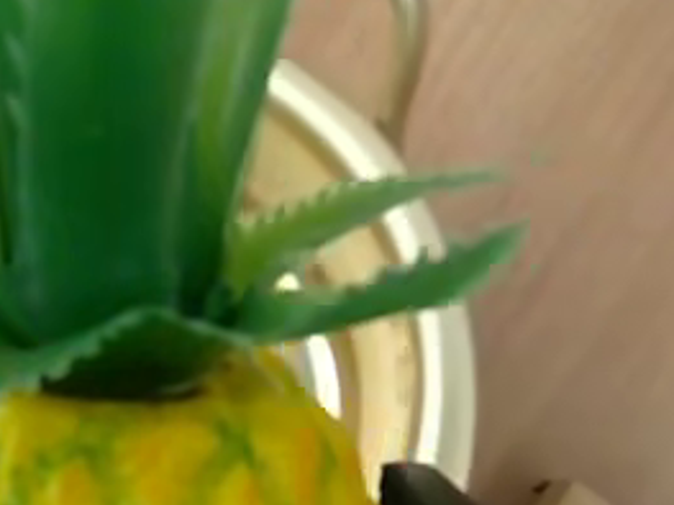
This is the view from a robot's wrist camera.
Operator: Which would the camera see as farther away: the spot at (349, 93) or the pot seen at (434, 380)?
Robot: the spot at (349, 93)
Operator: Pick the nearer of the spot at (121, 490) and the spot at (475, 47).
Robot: the spot at (121, 490)
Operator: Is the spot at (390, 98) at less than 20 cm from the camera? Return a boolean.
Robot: false
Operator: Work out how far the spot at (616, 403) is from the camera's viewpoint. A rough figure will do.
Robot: around 27 cm
